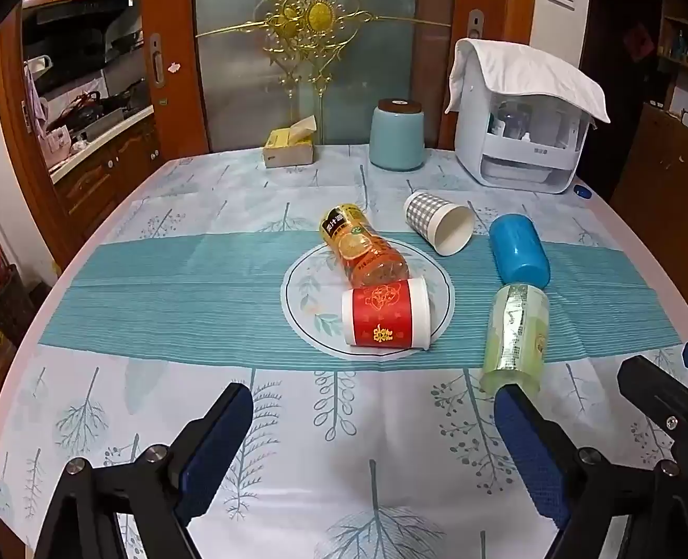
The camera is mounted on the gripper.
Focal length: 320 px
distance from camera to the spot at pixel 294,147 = 61.3 centimeters.
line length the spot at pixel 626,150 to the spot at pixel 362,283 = 234.5 centimeters.
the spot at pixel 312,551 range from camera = 17.5 centimeters.
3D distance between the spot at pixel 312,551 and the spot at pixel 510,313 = 26.7 centimeters.
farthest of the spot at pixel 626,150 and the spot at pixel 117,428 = The spot at pixel 626,150.
